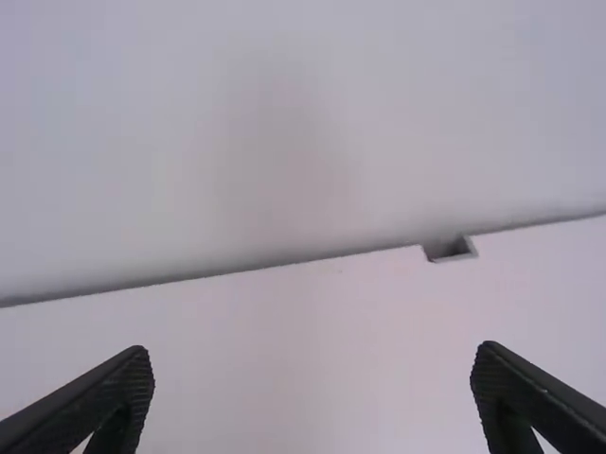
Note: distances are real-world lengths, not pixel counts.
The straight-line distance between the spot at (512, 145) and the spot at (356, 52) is 214 mm.
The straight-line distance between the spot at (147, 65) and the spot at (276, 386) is 319 mm.
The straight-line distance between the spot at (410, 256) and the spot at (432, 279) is 40 mm.
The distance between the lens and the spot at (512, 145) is 395 mm.
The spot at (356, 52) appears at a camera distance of 291 mm.
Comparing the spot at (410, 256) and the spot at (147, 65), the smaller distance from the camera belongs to the spot at (147, 65).
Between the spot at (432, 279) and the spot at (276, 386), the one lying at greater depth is the spot at (432, 279).
